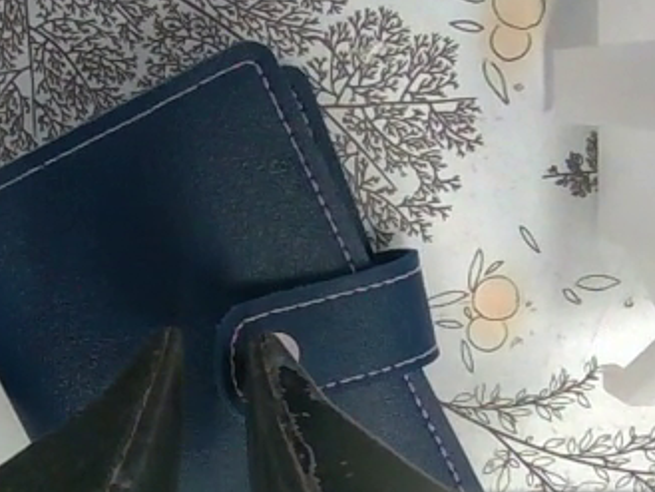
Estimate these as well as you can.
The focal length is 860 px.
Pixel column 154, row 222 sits 149 millimetres from the camera.
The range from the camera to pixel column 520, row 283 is 186 millimetres.
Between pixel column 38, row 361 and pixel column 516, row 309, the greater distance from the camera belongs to pixel column 516, row 309.
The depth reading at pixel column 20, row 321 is 151 millimetres.
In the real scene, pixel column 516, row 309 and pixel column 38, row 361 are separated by 98 millimetres, point to point.
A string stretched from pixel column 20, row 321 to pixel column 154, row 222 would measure 31 millimetres.
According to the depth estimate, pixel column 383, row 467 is 89 millimetres from the camera.
